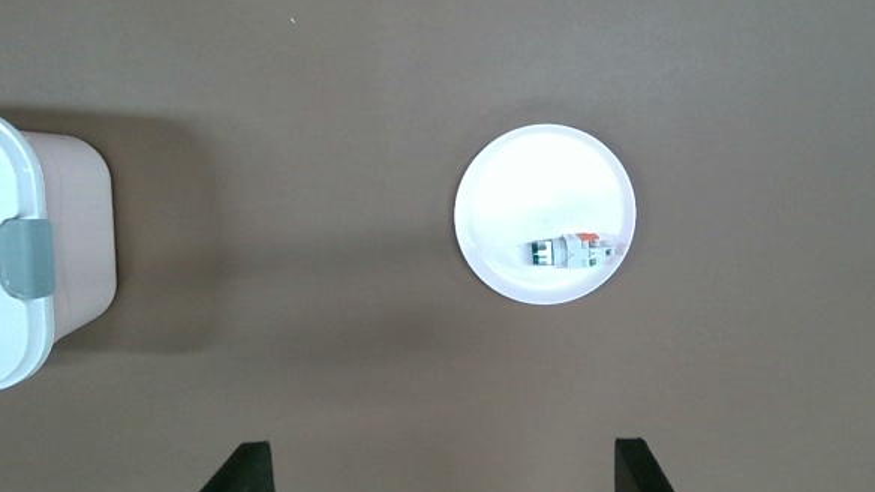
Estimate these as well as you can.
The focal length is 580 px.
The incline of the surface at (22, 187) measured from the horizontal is 21 deg.
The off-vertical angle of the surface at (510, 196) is 88 deg.
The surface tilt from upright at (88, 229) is 9 deg.
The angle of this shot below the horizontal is 79 deg.
